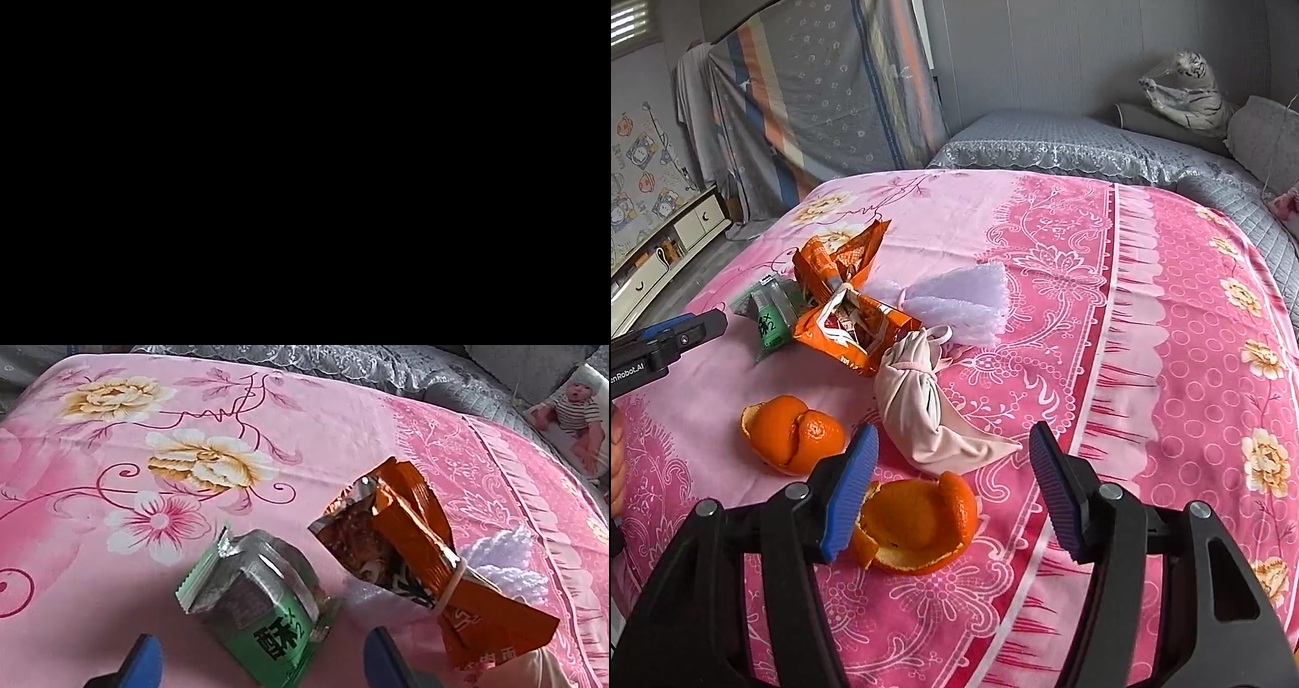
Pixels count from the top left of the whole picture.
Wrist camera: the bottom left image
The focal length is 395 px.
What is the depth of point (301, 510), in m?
0.27
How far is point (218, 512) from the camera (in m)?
0.26
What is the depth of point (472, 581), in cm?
16.9
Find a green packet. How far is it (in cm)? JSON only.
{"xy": [262, 610], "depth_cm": 17.0}
